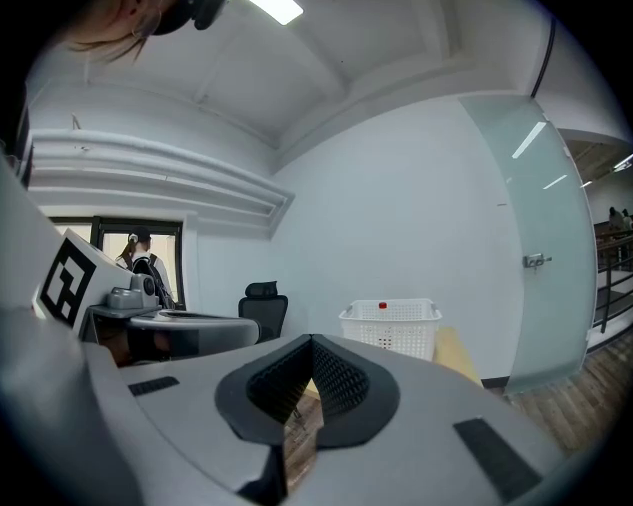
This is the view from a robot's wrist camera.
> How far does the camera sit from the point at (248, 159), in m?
Approx. 1.77 meters
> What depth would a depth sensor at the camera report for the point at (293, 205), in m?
Approx. 1.77 meters
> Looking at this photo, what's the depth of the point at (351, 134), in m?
Approx. 1.34 meters
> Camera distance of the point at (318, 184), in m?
Approx. 1.56 meters
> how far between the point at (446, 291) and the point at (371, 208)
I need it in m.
Approx. 0.88 meters
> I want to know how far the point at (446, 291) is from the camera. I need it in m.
Approx. 0.88 meters
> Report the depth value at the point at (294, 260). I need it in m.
Approx. 1.72 meters
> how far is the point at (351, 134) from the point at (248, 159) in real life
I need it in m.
Approx. 1.34 meters
